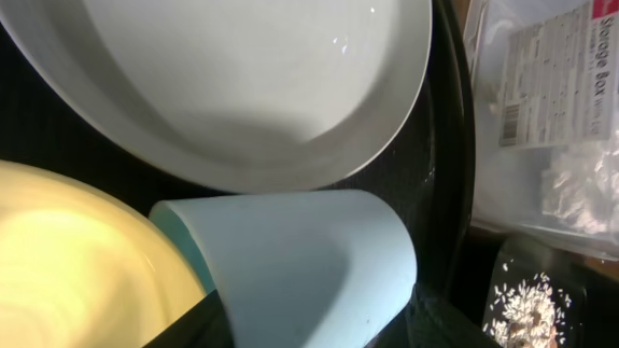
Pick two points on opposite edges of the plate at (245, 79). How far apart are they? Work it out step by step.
Actual span ~ 16.0 cm
Edge pixels: (50, 85), (420, 85)
Apparent span = 420 - 50 = 370 px
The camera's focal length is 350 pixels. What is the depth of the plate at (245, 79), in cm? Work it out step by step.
Distance from the camera = focal length * actual span / apparent span = 350 * 16.0 / 370 = 15.1 cm
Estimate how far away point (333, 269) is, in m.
0.102
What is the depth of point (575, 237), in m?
0.179
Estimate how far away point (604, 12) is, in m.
0.176
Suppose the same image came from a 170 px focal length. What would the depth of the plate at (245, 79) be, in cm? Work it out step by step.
Distance from the camera = focal length * actual span / apparent span = 170 * 16.0 / 370 = 7.4 cm
